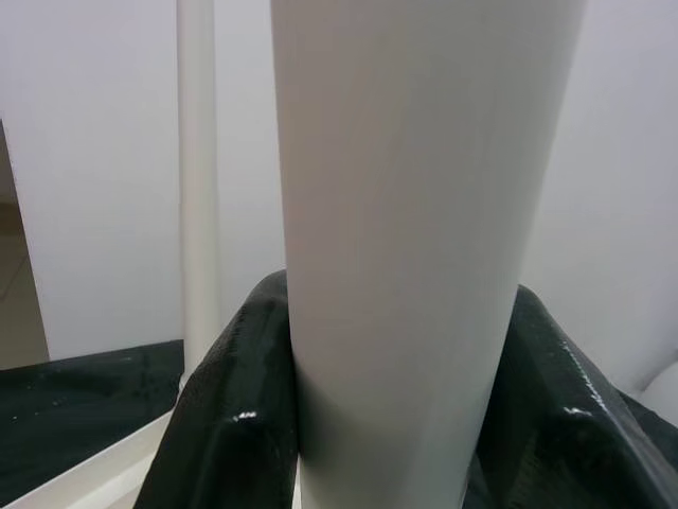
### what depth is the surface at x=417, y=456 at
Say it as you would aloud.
Sixty-five millimetres

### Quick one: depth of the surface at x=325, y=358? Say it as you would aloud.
Sixty-two millimetres

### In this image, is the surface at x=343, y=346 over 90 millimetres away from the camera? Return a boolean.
False

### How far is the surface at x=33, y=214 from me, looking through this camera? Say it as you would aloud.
Four hundred thirty-eight millimetres

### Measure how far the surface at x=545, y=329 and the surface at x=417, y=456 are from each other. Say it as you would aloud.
Twenty-seven millimetres

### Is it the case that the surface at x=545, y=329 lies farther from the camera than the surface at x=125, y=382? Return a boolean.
False

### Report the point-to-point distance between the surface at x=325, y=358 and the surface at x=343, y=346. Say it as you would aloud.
Four millimetres

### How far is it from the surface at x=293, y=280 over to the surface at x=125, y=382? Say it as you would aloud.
Five hundred nineteen millimetres

